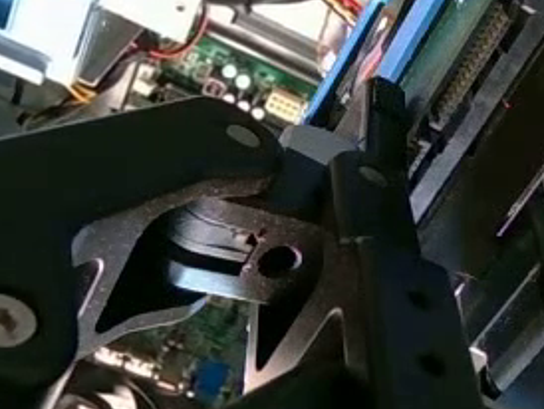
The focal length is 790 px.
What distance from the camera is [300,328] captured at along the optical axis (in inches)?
4.38

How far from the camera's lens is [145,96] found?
1.522 feet

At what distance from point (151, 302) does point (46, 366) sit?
40 millimetres

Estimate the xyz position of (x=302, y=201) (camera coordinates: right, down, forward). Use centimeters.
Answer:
(0.5, 0.0, 11.3)

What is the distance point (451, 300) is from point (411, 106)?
62mm

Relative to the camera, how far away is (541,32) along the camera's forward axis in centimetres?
12.6

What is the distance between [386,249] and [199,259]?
27mm

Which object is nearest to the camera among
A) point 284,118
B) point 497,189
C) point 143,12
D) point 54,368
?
point 54,368

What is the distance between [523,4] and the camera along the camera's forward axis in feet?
0.422

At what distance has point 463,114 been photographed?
0.136 metres

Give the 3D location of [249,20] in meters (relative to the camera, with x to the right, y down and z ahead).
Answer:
(-0.012, -0.106, 0.462)

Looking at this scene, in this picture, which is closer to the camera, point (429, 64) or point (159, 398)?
point (429, 64)

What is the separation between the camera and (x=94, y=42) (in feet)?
1.087

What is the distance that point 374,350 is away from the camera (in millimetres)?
82

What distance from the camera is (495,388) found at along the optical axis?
4.90 inches

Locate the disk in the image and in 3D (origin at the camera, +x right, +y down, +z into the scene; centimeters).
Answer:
(501,14), at (4.0, -3.3, 13.2)

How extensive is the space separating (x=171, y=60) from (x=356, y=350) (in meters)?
0.399

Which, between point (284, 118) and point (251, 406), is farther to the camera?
point (284, 118)
